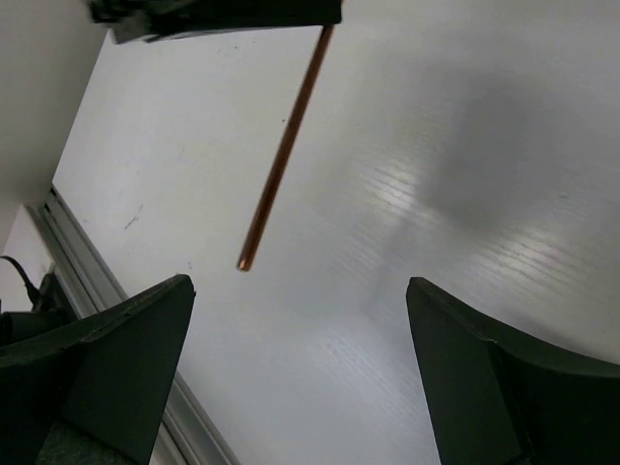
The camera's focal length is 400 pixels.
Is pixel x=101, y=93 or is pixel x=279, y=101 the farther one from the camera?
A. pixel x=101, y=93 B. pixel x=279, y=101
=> A
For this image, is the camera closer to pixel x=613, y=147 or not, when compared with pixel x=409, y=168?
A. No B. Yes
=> B
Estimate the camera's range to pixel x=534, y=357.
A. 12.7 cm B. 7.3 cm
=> B
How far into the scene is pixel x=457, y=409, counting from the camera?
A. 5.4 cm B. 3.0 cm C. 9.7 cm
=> C
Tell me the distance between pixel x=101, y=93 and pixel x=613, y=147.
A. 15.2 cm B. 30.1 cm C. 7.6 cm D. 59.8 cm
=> D
